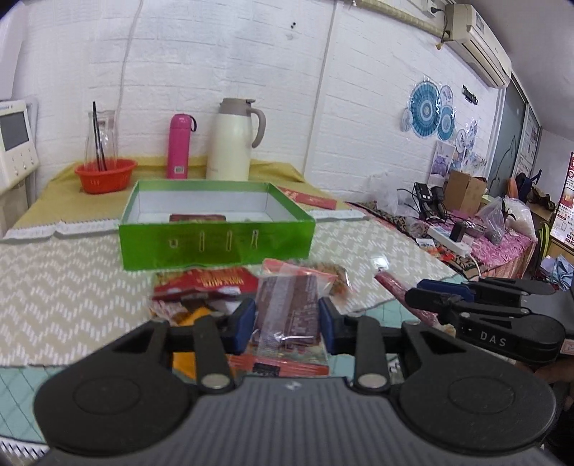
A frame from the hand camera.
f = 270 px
Q1. Of pixel 453,305 and pixel 415,91, which has the smaller depth?
(a) pixel 415,91
(b) pixel 453,305
A1. (b) pixel 453,305

Q2. Of pixel 305,142 and pixel 350,361, which has the smaller depth?
(a) pixel 305,142
(b) pixel 350,361
A2. (b) pixel 350,361

Q3. Of pixel 193,299 and pixel 411,117, which has the smaller depth?
(a) pixel 193,299
(b) pixel 411,117
A3. (a) pixel 193,299

Q4. Depth estimate for pixel 458,112, please.
(a) 51.8 in
(b) 28.6 in
A4. (a) 51.8 in

